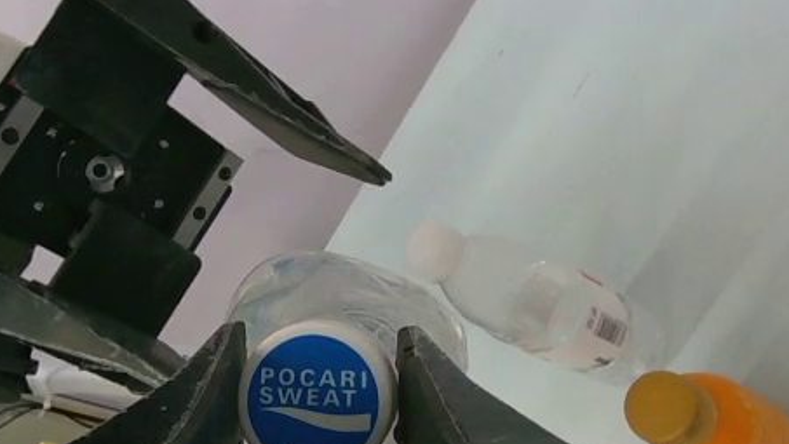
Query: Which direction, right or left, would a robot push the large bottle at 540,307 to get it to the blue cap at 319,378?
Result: left
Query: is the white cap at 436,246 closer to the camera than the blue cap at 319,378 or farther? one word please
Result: farther
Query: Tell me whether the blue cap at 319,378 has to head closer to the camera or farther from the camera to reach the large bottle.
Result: farther
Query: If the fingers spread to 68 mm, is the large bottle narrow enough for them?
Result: yes
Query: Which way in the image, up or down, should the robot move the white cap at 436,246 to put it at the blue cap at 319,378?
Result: down
